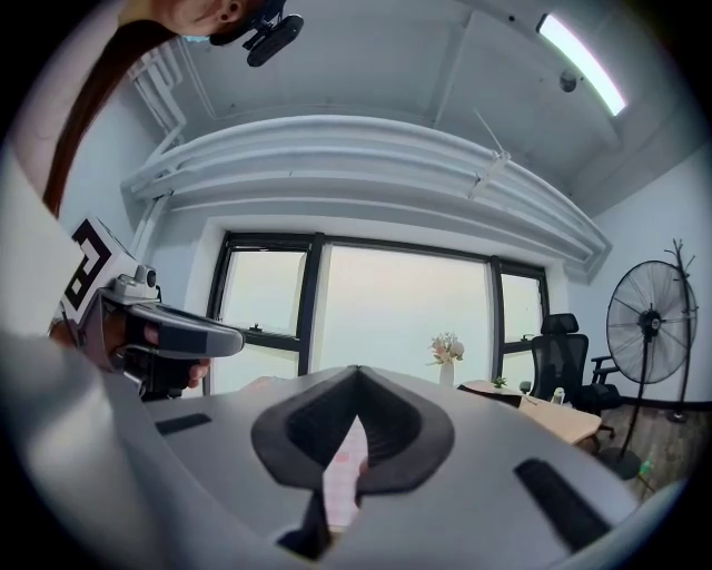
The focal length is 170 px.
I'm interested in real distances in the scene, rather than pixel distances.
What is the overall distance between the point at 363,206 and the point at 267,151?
0.732 metres

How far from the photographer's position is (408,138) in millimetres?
687

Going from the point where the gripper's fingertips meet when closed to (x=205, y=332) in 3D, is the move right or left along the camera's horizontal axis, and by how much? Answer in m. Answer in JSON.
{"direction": "left", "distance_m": 0.120}

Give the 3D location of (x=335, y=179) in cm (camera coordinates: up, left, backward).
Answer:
(73.9, 16.9, -107.2)

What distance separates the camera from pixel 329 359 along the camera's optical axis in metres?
1.247

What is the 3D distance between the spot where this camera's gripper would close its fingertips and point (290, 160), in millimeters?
1176

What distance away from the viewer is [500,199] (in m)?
0.952

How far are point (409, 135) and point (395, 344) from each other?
1388 mm

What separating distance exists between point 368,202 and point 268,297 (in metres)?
1.104

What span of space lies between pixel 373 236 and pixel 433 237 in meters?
0.492

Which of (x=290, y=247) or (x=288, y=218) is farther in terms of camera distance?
(x=290, y=247)

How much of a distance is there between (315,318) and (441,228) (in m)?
1.173

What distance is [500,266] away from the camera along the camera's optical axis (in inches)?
54.95

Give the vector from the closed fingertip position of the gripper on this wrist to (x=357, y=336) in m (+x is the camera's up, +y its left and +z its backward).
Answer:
(-0.361, 0.005, -1.183)

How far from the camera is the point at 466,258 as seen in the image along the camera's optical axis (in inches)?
57.12

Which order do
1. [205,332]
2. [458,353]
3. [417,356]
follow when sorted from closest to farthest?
1. [205,332]
2. [458,353]
3. [417,356]

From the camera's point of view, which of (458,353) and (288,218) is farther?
(288,218)

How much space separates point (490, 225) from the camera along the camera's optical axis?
1190mm

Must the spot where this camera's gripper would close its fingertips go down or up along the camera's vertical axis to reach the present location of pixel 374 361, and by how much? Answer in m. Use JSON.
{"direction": "down", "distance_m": 0.554}

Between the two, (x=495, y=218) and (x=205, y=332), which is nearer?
(x=205, y=332)

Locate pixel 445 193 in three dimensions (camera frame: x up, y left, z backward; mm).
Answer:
(671, -635, -1070)

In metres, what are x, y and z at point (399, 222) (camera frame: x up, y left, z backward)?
(0.442, -0.289, -1.137)

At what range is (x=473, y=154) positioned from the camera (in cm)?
68.8

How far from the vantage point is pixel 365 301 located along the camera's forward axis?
1351mm

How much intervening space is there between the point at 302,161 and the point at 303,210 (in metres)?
0.342

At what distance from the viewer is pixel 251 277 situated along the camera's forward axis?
1332 mm

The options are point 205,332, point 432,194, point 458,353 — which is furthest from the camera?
point 432,194
